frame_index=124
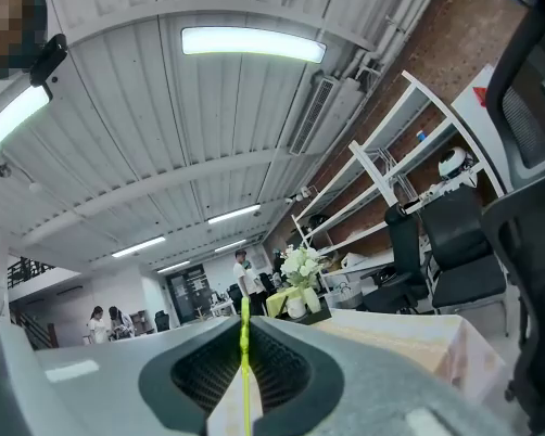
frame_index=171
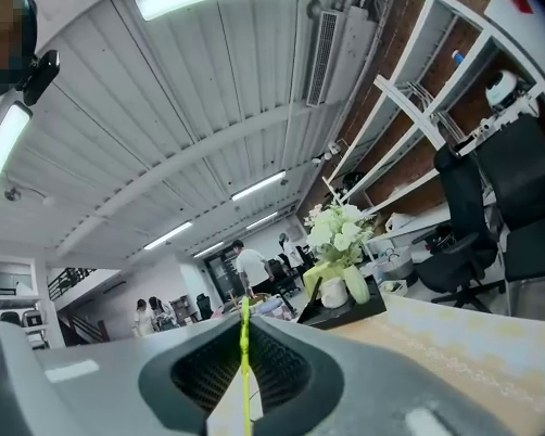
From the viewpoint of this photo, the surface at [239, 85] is 5.3 feet away.
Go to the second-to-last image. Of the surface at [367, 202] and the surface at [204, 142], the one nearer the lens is the surface at [204, 142].
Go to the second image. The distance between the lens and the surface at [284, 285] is 14.0 feet.
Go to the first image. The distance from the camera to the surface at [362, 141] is 7.7 feet.
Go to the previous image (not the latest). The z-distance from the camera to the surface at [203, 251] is 15.4 feet.
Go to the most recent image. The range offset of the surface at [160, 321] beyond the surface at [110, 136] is 3.9 feet.
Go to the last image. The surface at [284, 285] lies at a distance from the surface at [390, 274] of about 9.7 feet.
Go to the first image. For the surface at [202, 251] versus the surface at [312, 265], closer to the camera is the surface at [312, 265].
